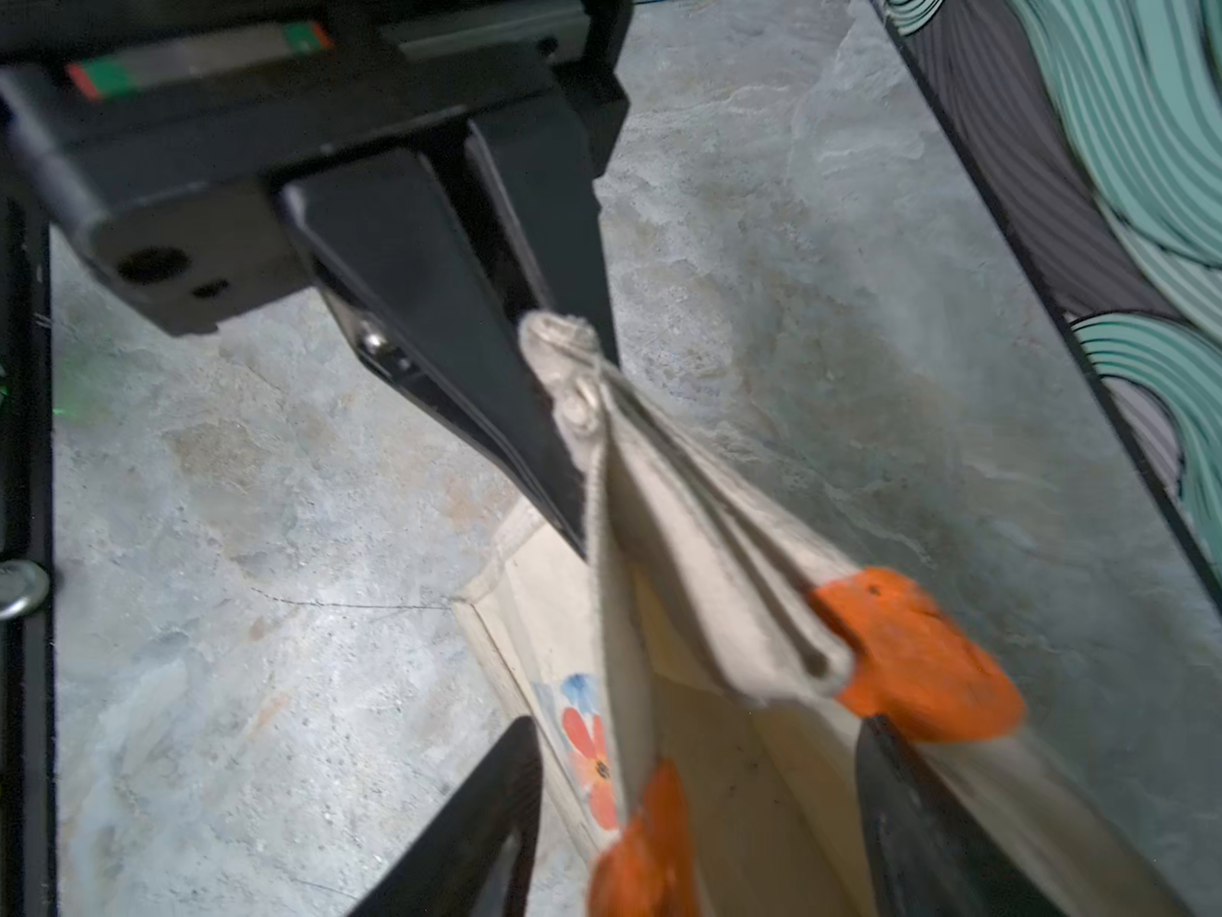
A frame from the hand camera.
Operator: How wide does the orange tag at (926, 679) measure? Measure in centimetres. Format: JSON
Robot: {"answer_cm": 2.2}
